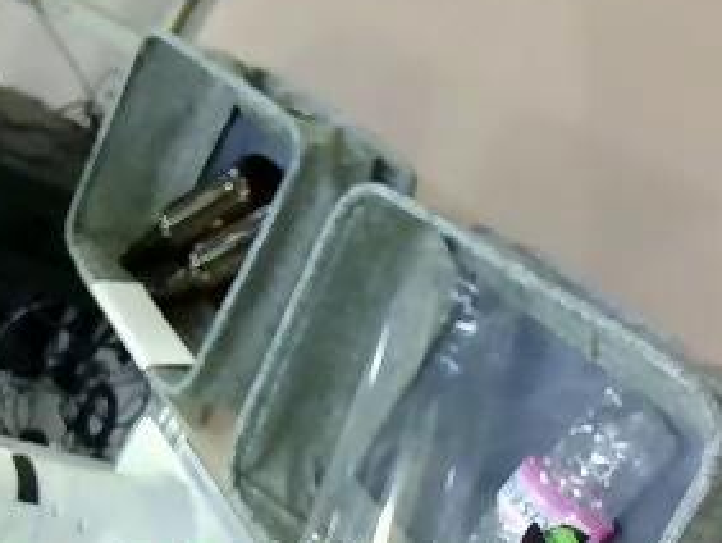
Tell me the distance from the viewpoint to the spot at pixel (154, 60). (Unit: centimetres)
Approximately 79.9 cm
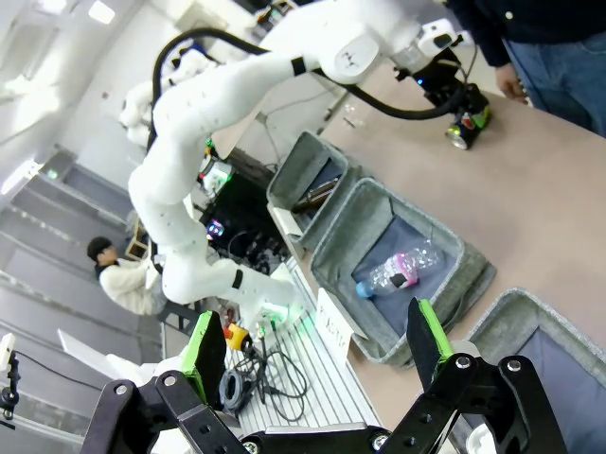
Tell me the distance from the viewpoint to the spot at pixel (601, 235). (Unit: centimetres)
Approximately 35.7 cm
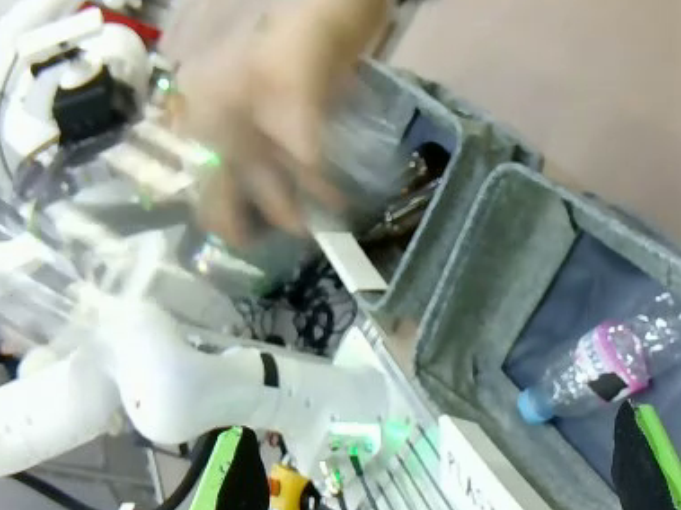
Tell me the distance from the viewpoint to the spot at pixel (680, 184). (Unit: centimetres)
Approximately 50.4 cm
